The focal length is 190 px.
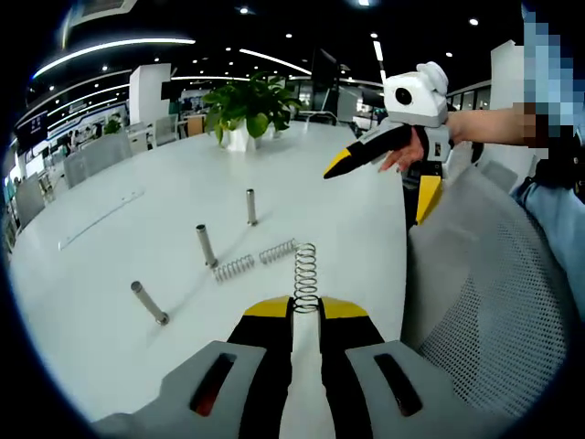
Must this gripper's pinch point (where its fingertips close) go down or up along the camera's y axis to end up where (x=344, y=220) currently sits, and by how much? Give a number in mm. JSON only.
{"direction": "up", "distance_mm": 46}

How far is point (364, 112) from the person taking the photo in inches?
198.08

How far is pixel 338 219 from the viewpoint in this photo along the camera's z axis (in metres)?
0.326

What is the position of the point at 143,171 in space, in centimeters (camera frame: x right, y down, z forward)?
(-56.0, -15.0, 50.7)

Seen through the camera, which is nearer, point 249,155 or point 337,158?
point 337,158

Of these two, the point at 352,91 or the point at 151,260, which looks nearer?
the point at 151,260

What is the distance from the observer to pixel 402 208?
380 mm

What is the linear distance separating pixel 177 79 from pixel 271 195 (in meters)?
6.279

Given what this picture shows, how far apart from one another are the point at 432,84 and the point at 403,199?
12.16 inches

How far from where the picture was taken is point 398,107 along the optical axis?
189mm

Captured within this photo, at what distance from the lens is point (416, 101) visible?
163 mm

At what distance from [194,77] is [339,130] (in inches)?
221.30

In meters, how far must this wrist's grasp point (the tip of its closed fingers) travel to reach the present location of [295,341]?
0.068

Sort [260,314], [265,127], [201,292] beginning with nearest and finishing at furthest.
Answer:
1. [260,314]
2. [201,292]
3. [265,127]

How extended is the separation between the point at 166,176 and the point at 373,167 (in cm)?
65.9

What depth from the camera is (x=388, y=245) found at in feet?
0.897

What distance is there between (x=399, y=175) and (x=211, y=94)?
0.767 metres

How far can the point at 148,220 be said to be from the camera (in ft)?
0.919

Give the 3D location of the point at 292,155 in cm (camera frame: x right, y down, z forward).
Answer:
(-2.7, -20.6, 66.0)

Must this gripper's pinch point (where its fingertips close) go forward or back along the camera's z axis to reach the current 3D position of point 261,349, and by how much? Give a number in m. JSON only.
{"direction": "back", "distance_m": 0.060}

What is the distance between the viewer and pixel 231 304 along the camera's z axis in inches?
6.99

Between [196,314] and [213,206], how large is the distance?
22.2 cm

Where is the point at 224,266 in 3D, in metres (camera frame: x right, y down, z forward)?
(-0.092, 0.064, 0.214)

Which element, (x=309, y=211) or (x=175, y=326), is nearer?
(x=175, y=326)

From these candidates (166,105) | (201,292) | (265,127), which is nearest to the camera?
(201,292)

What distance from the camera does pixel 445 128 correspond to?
0.551 feet

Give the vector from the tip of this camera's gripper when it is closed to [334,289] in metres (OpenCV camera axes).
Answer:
(0.034, 0.026, 0.088)
